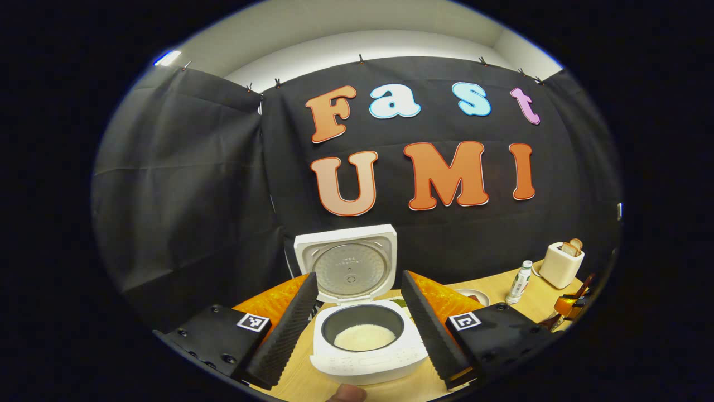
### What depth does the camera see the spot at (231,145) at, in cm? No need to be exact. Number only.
66

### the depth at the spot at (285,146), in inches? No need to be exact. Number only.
34

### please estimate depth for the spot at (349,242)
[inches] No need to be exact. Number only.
15

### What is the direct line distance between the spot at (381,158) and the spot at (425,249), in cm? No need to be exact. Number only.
47

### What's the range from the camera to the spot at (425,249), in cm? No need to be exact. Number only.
69

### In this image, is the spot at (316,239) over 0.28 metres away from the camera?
yes

